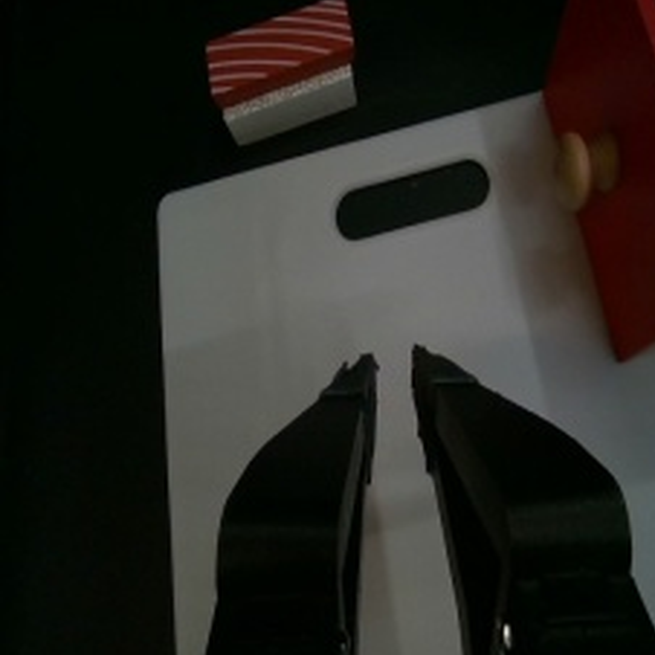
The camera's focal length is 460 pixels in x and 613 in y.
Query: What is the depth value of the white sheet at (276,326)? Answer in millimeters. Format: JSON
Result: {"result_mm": 231}
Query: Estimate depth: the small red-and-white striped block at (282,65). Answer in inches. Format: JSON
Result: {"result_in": 9.1}
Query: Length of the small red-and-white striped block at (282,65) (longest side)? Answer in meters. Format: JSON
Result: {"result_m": 0.073}
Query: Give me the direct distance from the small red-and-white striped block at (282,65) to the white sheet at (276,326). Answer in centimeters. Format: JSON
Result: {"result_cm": 10.0}
